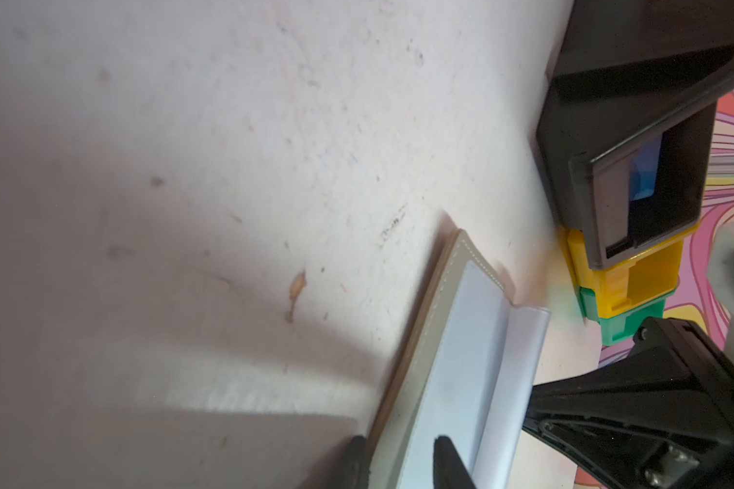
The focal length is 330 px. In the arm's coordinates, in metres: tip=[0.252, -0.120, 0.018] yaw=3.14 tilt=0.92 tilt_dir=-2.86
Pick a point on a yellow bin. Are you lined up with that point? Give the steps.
Yellow bin: at (641, 278)
Where the gripper would land, going straight down: (374, 446)
Error right in the picture ≈ 0.306 m
Error up in the picture ≈ -0.007 m (measured parallel to the ground, though from here the point appears above the landing spot)
Picture right, in the arm's axes = (cos(yaw), sin(yaw)) = (cos(3.14), sin(3.14)) = (-1.000, 0.002)
Picture up, in the arm's axes = (-sin(yaw), cos(yaw)) = (-0.002, -1.000)
Move = error right * picture right + error up * picture up = 0.306 * (-1.000, 0.002) + (-0.007) * (-0.002, -1.000) = (-0.306, 0.008) m
Target = tip + move = (0.252, -0.120) + (-0.306, 0.008) = (-0.054, -0.112) m
Length of the move = sqrt((-0.306)^2 + 0.008^2) = 0.306 m
Lined up (within 0.02 m)? 0.306 >= 0.02, so no
